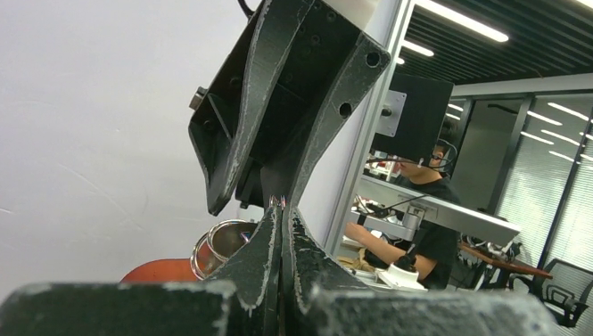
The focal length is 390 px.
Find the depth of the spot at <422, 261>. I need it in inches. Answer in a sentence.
Relative to the camera, the spot at <422, 261> sits at a depth of 54.7 in.

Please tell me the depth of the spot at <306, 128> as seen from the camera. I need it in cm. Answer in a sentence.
Looking through the camera, the spot at <306, 128> is about 21.0 cm away.

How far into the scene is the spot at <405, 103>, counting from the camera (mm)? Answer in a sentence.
The distance between the lens and the spot at <405, 103> is 1011 mm.

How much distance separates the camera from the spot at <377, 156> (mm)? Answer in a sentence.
Along the camera's viewing axis, the spot at <377, 156> is 1023 mm out.

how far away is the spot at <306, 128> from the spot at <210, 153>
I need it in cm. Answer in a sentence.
Between the spot at <210, 153> and the spot at <306, 128>, the distance is 5.4 cm.

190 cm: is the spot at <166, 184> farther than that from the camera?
No

